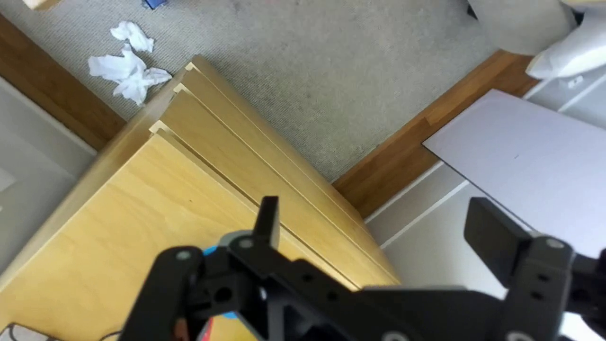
**Range to the spot at x=104, y=291 (cm)?**
49.1 centimetres from the camera.

**Range to the spot at x=296, y=91 (cm)?**
118.6 centimetres from the camera.

**Range to the spot at x=583, y=175 (cm)?**
87.3 centimetres from the camera.

